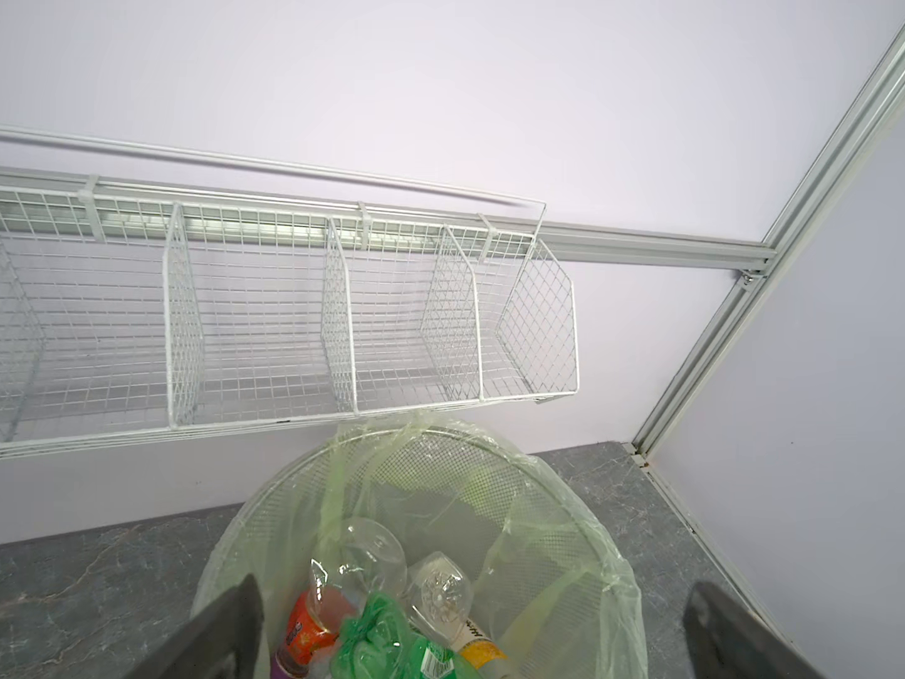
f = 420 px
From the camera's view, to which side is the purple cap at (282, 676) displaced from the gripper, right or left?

left

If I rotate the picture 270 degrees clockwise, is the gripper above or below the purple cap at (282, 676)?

above

